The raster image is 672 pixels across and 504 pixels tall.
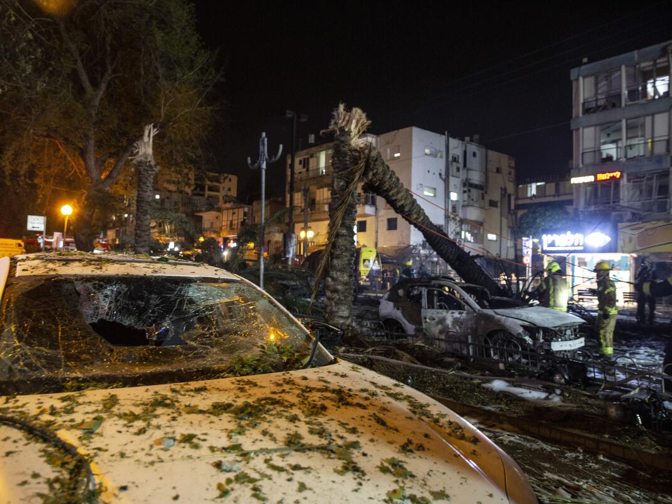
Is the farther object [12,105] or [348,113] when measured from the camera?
[12,105]

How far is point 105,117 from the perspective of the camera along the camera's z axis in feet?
67.4

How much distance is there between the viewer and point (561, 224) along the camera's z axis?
36.3m

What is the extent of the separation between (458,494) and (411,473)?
184mm

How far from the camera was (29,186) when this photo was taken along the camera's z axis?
2780 cm

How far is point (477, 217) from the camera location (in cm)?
4771

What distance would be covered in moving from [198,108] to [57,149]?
7063 millimetres

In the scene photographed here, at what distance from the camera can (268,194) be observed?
63.3 metres

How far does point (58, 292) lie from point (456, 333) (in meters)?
7.33

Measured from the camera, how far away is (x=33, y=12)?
15.8 metres

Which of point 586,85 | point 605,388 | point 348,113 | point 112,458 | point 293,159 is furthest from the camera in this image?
point 586,85

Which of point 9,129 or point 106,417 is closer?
point 106,417

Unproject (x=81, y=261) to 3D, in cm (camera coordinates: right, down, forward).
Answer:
(-172, 6, 316)

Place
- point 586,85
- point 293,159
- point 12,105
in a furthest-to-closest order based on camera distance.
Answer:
1. point 586,85
2. point 293,159
3. point 12,105

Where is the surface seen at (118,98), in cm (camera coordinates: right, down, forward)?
(-1000, -706, 2146)

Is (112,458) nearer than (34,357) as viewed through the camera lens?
Yes

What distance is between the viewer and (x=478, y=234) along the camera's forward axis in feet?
159

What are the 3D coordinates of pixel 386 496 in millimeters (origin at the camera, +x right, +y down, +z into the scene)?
(179, 865, 1637)

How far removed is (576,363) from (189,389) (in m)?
6.15

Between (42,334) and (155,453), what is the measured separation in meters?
1.26

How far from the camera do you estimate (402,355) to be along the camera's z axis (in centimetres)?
766

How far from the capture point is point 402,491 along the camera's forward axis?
1688 mm

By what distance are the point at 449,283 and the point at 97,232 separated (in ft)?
74.2
